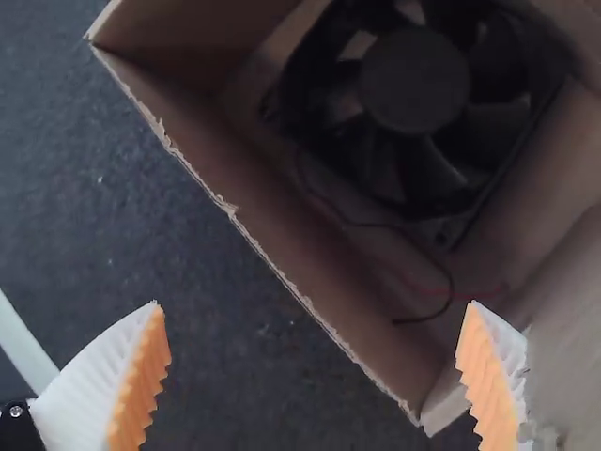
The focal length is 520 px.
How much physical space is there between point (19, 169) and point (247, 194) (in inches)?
8.93

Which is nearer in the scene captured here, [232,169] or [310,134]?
[232,169]

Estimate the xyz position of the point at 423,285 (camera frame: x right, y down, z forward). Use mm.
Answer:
(46, 19, 202)

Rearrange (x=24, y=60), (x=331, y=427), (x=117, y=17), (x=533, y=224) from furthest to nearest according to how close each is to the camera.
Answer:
1. (x=24, y=60)
2. (x=331, y=427)
3. (x=533, y=224)
4. (x=117, y=17)

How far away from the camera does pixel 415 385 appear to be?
0.455ft

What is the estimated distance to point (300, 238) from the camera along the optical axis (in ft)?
0.556

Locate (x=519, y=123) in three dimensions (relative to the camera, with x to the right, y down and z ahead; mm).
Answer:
(80, -43, 177)

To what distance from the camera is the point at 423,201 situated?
189 mm

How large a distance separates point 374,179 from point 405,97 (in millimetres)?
35

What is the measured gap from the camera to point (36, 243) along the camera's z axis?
0.289 m

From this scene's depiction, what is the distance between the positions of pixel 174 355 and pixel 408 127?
15.7 centimetres

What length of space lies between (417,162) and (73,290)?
207mm

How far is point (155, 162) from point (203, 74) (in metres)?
0.059

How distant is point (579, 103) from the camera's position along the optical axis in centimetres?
18.0

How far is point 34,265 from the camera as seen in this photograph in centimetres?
28.9

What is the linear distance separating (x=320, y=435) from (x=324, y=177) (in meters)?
0.114

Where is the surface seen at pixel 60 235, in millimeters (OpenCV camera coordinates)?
(-149, -1, 280)

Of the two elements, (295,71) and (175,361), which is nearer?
(295,71)

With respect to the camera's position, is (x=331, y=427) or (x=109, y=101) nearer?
(x=331, y=427)

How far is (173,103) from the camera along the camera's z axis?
0.180 metres

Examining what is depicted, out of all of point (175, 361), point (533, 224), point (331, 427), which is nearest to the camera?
point (533, 224)

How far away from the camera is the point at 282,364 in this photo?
225 millimetres

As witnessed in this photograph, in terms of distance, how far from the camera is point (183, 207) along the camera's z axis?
247mm
